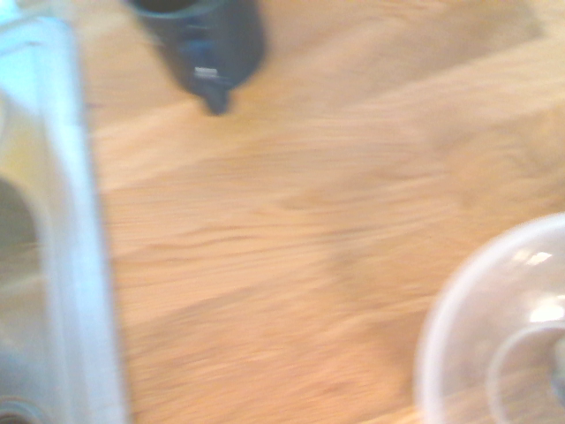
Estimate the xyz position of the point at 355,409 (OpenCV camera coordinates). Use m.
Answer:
(0.041, 0.114, 0.305)

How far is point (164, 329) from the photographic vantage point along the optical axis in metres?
0.34

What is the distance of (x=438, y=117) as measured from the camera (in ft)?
1.16

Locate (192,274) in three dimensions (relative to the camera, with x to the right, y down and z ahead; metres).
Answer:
(-0.059, 0.043, 0.343)

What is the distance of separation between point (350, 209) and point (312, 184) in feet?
0.10

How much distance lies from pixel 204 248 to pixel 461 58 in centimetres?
21.4

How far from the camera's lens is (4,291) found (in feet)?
1.17

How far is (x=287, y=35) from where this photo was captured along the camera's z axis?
38.8cm

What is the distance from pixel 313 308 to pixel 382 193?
0.09 m

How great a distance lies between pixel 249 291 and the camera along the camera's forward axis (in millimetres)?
334

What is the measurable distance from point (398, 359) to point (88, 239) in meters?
0.21

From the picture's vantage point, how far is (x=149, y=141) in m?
0.38

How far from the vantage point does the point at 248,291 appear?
33.4 cm

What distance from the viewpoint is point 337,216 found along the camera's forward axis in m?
0.34

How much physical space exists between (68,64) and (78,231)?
134mm

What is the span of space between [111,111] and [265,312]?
0.18m

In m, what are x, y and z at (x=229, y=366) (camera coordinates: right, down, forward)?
(-0.032, 0.095, 0.321)

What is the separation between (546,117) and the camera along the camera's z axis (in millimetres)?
344
